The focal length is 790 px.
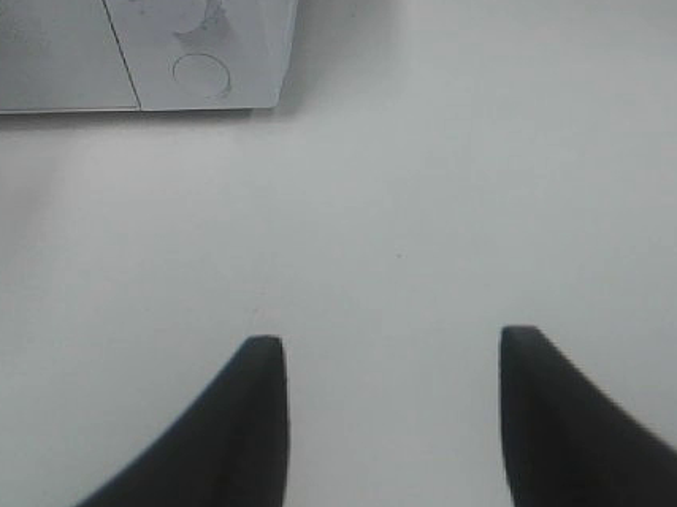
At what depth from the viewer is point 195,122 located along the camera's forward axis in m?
0.55

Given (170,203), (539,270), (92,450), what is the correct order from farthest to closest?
(170,203)
(539,270)
(92,450)

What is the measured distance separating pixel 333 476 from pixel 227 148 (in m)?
0.24

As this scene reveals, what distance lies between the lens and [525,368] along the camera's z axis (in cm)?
10.2

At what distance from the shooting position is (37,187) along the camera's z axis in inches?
20.38

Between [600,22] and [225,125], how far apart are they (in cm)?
29.4

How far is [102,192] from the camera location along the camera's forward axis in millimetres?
510

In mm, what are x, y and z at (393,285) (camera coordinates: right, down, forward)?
(31, 18, 447)

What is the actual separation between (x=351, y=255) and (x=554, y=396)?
1.212ft

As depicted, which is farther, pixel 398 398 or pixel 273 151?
pixel 273 151

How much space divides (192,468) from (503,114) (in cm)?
47.6

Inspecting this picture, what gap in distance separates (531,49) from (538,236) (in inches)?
7.11

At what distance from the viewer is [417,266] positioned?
1.491ft

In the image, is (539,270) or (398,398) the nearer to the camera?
(398,398)

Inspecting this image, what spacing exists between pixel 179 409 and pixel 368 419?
0.10m

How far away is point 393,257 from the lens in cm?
46.0

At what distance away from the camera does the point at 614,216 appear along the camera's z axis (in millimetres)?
466

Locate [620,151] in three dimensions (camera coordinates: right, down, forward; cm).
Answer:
(18.2, -6.5, 49.9)

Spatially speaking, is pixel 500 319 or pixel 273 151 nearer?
pixel 500 319

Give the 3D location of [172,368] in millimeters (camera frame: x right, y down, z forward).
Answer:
(-86, 59, 427)

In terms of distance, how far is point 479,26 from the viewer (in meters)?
0.59

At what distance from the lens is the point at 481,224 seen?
0.47 meters

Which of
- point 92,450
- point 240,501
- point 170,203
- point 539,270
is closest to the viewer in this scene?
point 240,501
